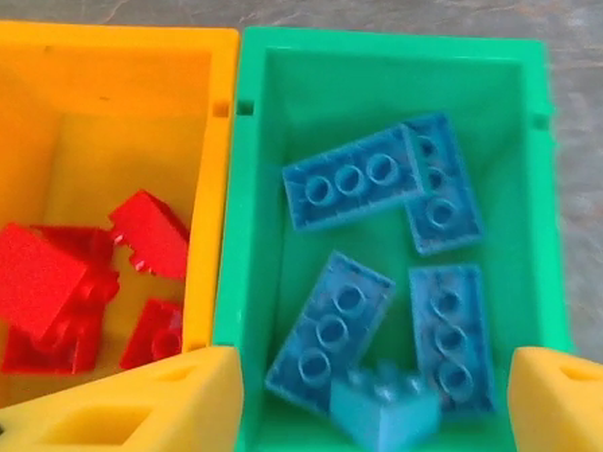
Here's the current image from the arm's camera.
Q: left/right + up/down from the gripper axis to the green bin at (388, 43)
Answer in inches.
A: It's 0.2 inches right and 1.1 inches up in the gripper's frame.
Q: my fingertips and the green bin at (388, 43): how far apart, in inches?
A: I'd put it at 5.7 inches.
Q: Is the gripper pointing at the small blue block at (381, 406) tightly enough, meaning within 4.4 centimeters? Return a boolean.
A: False
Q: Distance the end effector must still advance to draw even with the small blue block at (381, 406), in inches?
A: Around 2.8 inches forward.
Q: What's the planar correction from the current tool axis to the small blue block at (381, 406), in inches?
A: Shift 0.1 inches right and 3.6 inches down.
